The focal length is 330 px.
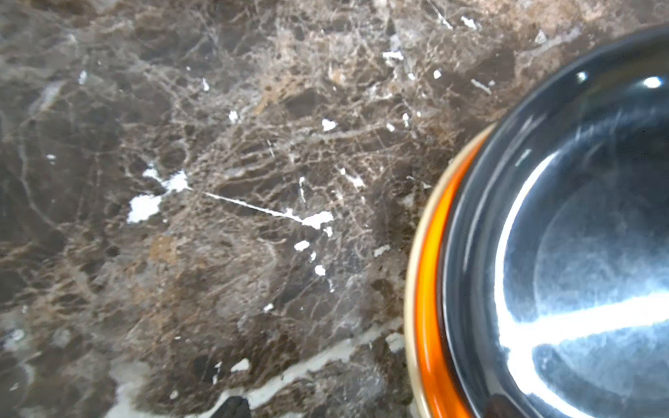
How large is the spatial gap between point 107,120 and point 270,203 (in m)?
0.057

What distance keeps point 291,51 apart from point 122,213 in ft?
0.258

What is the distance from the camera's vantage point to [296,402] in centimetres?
10.8

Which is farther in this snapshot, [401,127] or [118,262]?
[401,127]

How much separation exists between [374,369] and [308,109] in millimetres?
93

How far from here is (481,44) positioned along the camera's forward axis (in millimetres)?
143

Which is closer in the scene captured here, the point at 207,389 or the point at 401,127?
the point at 207,389

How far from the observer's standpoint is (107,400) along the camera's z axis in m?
0.102

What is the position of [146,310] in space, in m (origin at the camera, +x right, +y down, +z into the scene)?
(-0.059, 0.030, 0.108)

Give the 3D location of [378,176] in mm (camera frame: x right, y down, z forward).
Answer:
(18, -11, 126)

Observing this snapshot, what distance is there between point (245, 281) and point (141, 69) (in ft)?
0.247

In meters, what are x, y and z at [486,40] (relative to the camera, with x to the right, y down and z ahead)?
(0.068, -0.069, 0.143)

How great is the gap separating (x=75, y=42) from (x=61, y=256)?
0.065m

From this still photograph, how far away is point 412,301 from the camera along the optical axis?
10.0 centimetres

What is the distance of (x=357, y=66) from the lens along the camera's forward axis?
0.433 ft

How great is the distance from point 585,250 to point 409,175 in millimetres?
70

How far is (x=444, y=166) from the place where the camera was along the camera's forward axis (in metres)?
0.131

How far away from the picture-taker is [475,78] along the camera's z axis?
139 mm

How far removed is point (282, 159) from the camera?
0.122 meters

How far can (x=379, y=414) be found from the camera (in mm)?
111
